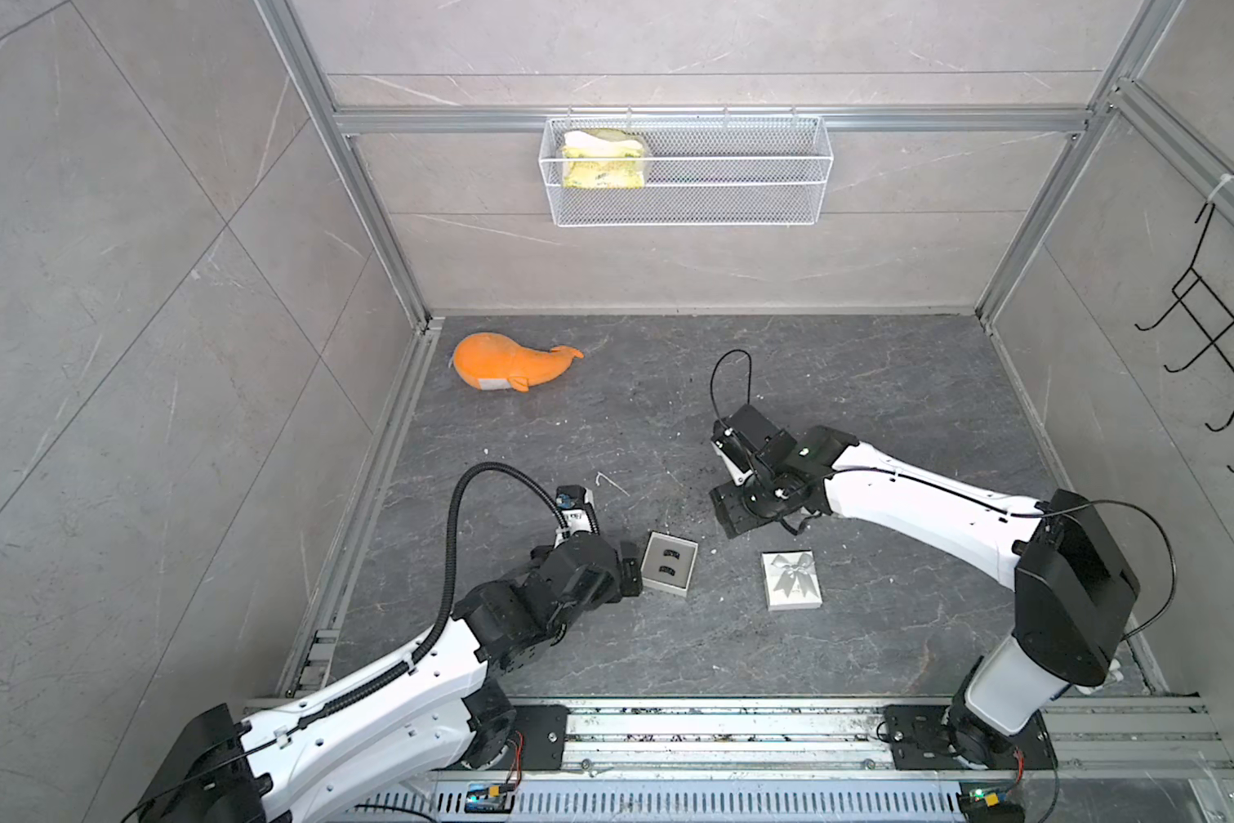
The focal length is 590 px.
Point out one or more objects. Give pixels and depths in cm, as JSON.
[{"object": "orange plush whale", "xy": [493, 362], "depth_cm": 105.6}]
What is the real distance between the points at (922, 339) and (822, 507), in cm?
70.6
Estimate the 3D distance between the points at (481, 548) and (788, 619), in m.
0.471
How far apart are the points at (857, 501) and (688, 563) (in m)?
0.380
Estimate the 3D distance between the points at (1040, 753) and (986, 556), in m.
0.463
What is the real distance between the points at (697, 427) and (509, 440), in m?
0.330
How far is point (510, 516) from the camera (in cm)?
95.2
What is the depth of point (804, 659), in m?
0.812
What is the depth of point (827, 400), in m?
1.093
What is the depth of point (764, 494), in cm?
69.6
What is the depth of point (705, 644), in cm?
82.7
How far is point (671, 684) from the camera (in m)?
0.794
